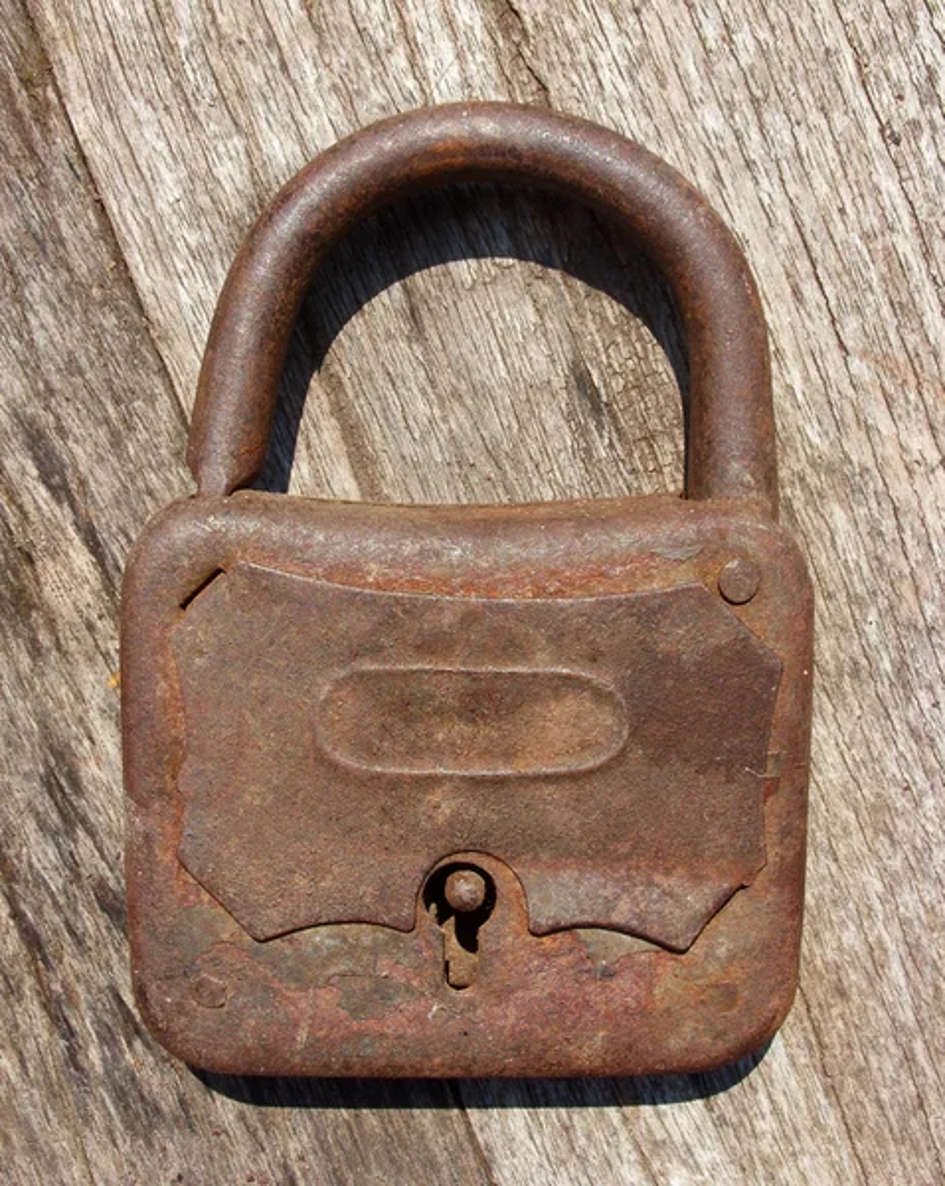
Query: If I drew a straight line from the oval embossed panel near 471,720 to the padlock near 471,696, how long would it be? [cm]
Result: The distance from the oval embossed panel near 471,720 to the padlock near 471,696 is 0.3 cm.
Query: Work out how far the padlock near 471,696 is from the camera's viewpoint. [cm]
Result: Looking through the camera, the padlock near 471,696 is about 18.3 cm away.
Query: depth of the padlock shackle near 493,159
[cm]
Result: Relative to the camera, the padlock shackle near 493,159 sits at a depth of 18.2 cm.
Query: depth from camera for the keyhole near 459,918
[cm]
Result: The keyhole near 459,918 is at a depth of 19.0 cm.
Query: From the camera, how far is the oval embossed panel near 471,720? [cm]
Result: The depth at the oval embossed panel near 471,720 is 18.4 cm.
